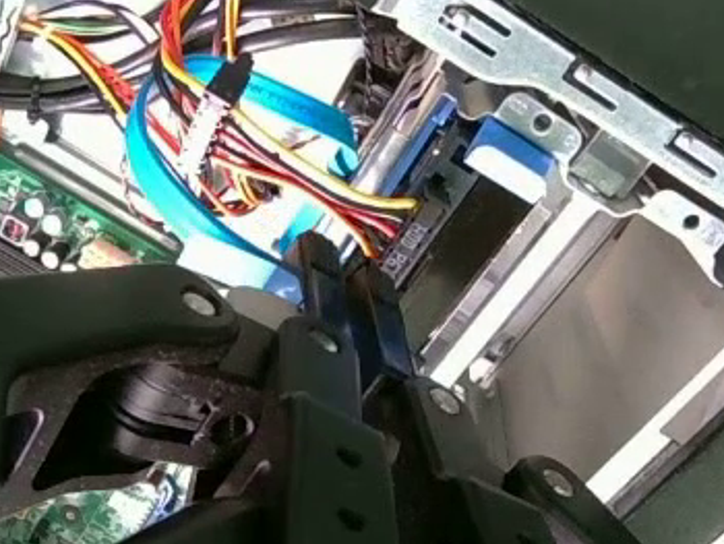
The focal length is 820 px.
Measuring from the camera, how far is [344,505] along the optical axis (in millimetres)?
84

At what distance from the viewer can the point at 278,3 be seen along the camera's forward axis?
0.245m

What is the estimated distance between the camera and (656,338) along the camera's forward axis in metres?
0.240

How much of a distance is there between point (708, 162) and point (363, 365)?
73 mm

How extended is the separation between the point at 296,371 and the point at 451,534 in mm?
30

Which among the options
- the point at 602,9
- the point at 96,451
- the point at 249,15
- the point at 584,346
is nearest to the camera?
the point at 96,451

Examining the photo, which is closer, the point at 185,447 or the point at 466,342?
the point at 185,447

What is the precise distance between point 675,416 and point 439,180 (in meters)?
0.070

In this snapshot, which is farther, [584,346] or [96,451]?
[584,346]

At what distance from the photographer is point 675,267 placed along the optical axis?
254 mm

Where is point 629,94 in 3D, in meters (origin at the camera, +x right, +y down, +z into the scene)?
(0.046, -0.031, 0.152)

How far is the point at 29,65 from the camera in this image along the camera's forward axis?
0.937 feet

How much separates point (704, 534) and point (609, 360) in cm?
9.2

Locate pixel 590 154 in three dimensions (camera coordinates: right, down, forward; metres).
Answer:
(0.046, -0.023, 0.174)

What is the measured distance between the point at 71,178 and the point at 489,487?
0.902 feet

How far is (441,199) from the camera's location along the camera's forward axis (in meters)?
0.174

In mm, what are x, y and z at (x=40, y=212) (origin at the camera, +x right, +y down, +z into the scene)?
(-131, -25, 326)

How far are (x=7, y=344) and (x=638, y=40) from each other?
0.368ft

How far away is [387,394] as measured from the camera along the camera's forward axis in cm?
13.5

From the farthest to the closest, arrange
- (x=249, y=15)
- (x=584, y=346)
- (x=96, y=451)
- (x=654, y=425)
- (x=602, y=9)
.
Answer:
1. (x=584, y=346)
2. (x=249, y=15)
3. (x=654, y=425)
4. (x=602, y=9)
5. (x=96, y=451)

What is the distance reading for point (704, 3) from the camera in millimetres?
142

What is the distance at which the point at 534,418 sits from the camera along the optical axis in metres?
0.296

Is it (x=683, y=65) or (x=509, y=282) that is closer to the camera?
(x=683, y=65)
